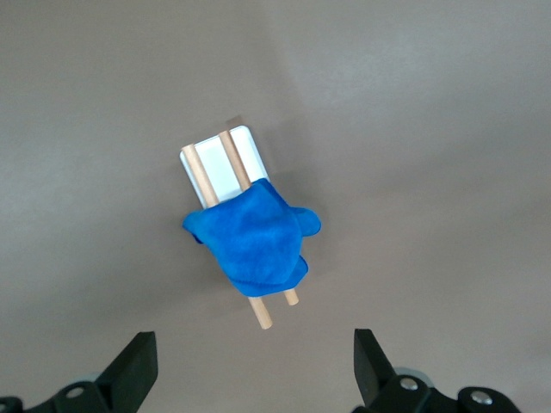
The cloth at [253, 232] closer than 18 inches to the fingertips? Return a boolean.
True
